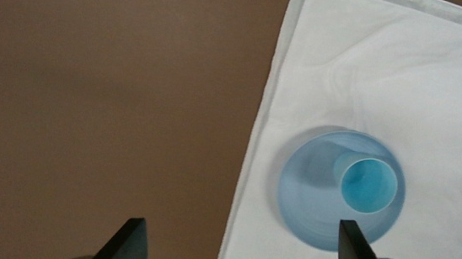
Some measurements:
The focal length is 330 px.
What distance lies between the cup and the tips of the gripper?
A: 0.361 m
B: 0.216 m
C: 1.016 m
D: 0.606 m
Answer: A
